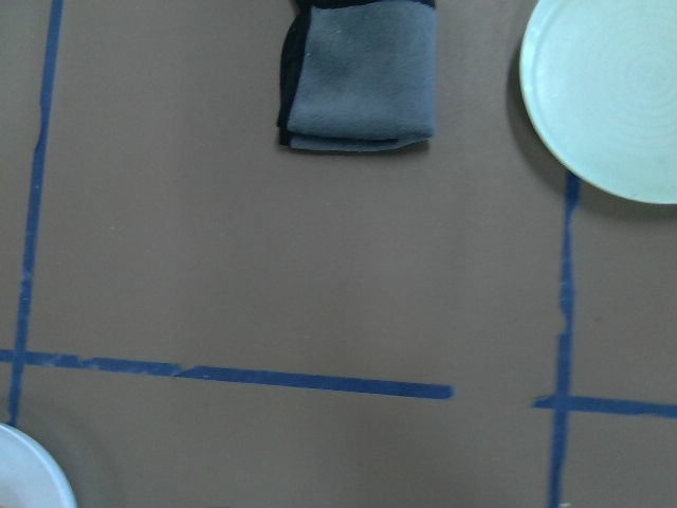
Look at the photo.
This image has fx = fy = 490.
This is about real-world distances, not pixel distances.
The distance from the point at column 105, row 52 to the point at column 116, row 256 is 162 millimetres.
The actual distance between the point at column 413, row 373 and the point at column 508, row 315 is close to 77 millimetres.
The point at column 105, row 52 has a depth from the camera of 384 millimetres.
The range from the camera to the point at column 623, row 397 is 329 millimetres.
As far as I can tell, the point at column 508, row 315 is 340 millimetres from the camera.
